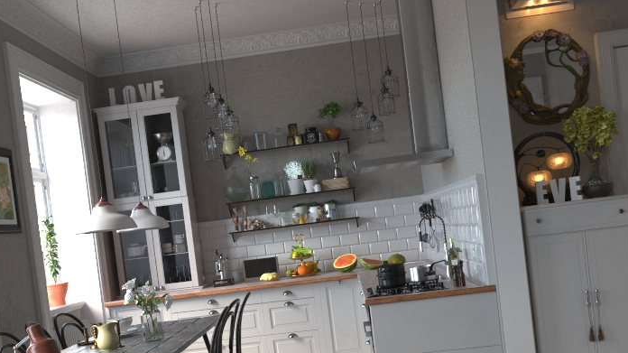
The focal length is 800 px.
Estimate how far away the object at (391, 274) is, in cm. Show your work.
Endpoints: (377, 276), (405, 276)
Actual size ≈ 17.6 cm
Apparent size = 405 - 377 = 28 px
Depth = focal length * actual size / apparent size = 800 * 17.6 / 28 = 502.9 cm
